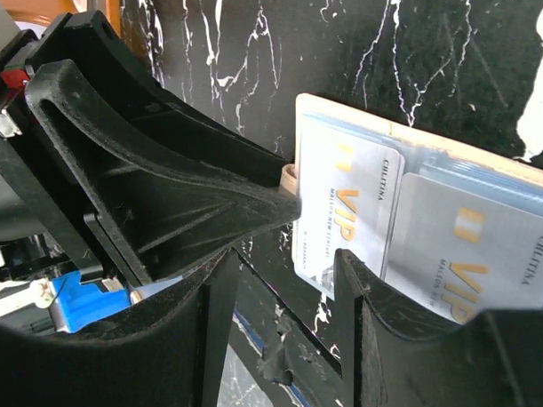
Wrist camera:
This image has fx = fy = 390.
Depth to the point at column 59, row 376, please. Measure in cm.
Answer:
4.6 cm
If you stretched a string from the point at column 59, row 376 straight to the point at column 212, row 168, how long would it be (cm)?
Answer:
13.2 cm
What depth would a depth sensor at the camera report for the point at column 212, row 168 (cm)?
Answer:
17.3 cm
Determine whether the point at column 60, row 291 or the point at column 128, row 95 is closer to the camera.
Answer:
the point at column 128, row 95
